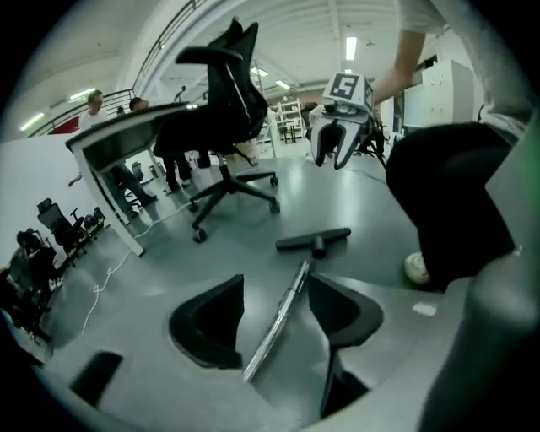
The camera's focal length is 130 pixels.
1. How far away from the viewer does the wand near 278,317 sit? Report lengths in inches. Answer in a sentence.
Relative to the camera, the wand near 278,317 sits at a depth of 9.2 inches.
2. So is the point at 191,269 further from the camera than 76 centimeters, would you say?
No
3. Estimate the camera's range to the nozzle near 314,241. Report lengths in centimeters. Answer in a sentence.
From where the picture was taken, the nozzle near 314,241 is about 38.7 centimeters away.
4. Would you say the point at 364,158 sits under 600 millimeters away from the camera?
No
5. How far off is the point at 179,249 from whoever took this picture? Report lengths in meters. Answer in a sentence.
Measured from the camera, the point at 179,249 is 0.523 meters away.
